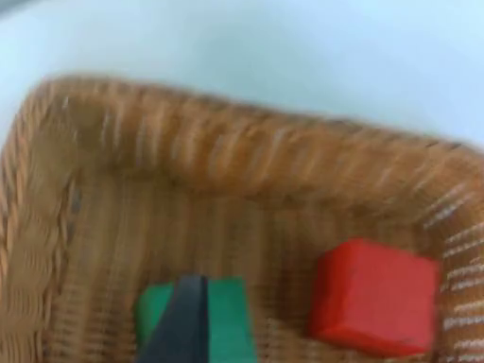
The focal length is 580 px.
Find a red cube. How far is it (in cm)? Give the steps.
Position in the image: (373, 308)
Edges: (314, 288), (434, 308)
Apparent size = sqrt((434 - 314)^2 + (308 - 288)^2) = 122 px
Physical size ≈ 6.5 cm
Depth = focal length * physical size / apparent size = 580 * 6.5 / 122 = 30.9 cm
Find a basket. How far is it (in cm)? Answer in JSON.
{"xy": [134, 186], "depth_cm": 35.1}
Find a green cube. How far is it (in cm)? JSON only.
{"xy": [231, 339], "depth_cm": 27.8}
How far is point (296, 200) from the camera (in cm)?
36.9
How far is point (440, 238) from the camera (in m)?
0.370
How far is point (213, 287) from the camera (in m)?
0.287
